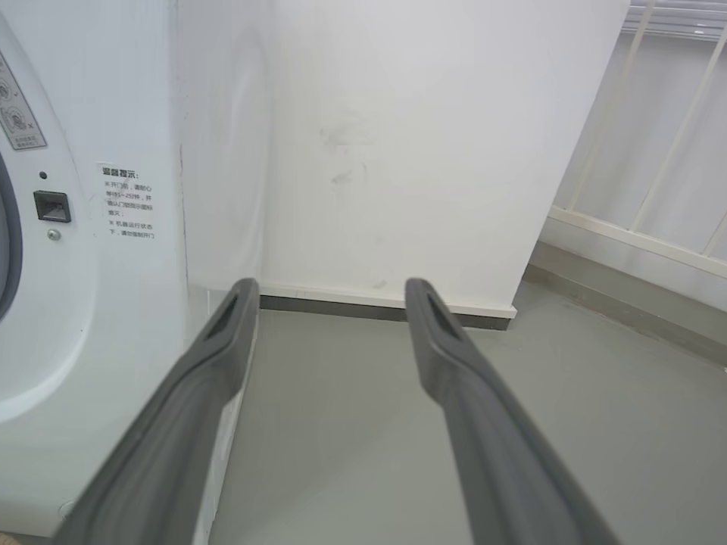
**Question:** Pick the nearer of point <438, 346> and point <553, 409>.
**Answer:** point <438, 346>

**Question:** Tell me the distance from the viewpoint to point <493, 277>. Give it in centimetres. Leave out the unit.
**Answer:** 100.4

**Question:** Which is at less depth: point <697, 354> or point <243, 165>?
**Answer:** point <243, 165>

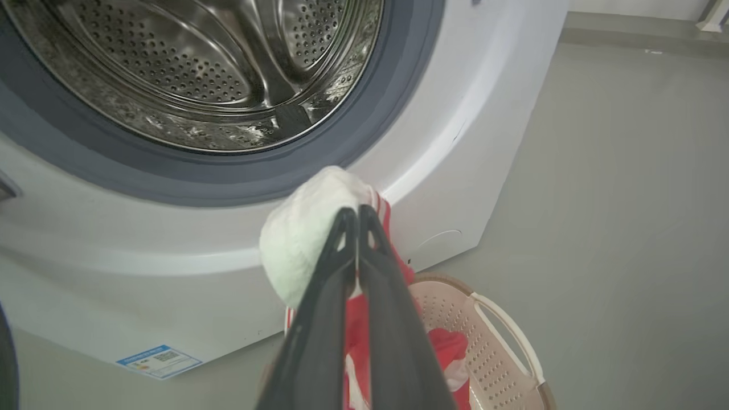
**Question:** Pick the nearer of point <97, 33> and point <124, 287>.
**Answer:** point <124, 287>

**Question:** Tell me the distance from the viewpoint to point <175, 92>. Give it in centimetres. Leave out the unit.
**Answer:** 53.2

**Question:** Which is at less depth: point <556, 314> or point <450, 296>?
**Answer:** point <450, 296>

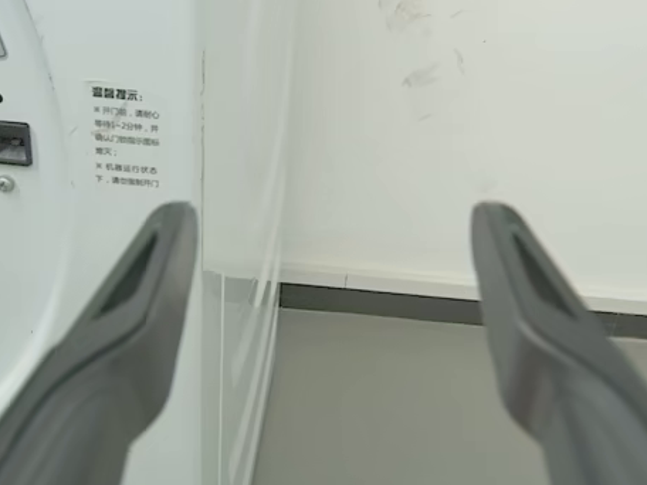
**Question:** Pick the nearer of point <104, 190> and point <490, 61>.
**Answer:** point <104, 190>

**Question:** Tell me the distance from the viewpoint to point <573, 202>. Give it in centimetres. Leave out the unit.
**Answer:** 96.2

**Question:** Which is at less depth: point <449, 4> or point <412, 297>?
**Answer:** point <449, 4>

